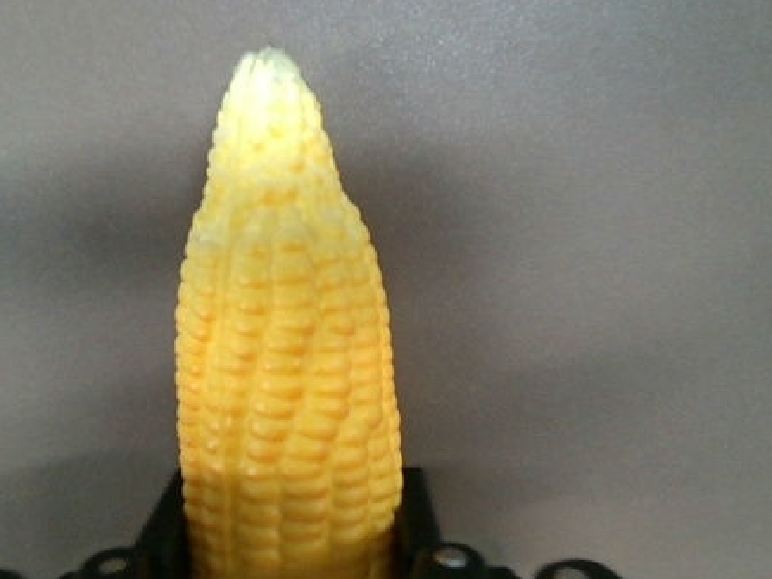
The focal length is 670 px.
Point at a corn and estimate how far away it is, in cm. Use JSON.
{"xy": [284, 356], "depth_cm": 11.6}
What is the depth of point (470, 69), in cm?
14.1
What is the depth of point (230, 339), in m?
0.117
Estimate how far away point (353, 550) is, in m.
0.123
